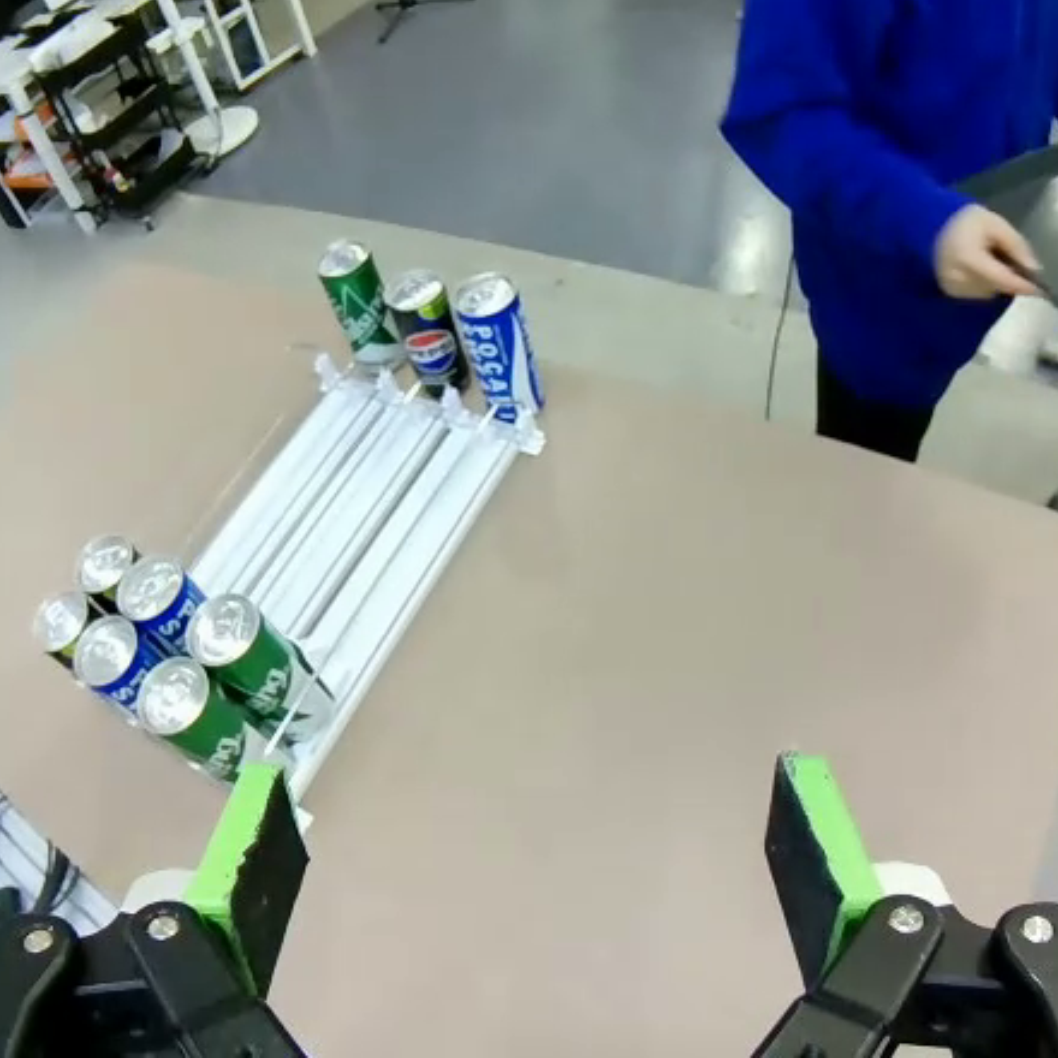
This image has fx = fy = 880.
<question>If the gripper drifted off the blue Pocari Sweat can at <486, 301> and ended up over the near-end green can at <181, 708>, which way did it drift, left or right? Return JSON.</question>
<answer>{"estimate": "left"}</answer>
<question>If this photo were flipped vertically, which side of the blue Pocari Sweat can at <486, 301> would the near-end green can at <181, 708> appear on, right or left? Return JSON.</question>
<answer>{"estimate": "left"}</answer>
